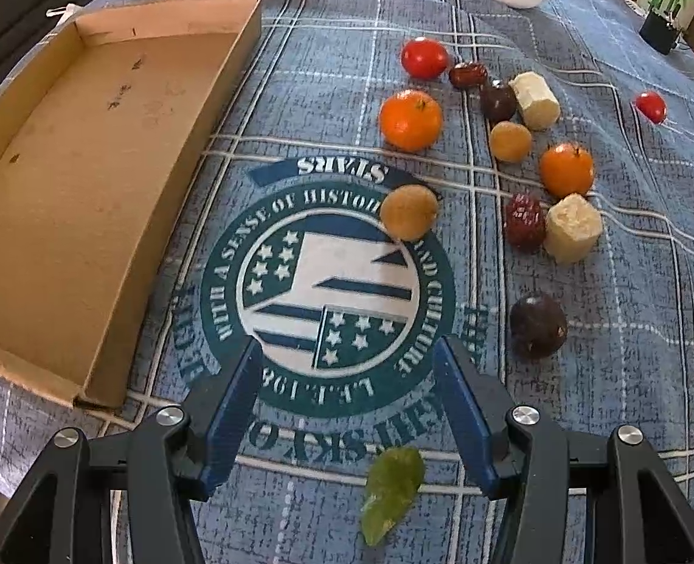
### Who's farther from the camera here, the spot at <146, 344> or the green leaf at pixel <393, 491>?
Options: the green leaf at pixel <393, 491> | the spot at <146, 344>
the spot at <146, 344>

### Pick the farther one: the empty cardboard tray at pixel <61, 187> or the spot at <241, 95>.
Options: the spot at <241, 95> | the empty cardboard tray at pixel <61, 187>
the spot at <241, 95>

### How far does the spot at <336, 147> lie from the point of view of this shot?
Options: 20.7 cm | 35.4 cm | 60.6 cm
20.7 cm

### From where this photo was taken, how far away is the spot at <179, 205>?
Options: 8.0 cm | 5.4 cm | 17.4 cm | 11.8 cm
17.4 cm

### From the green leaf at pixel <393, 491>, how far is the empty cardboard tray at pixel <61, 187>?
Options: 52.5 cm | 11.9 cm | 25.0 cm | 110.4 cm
25.0 cm

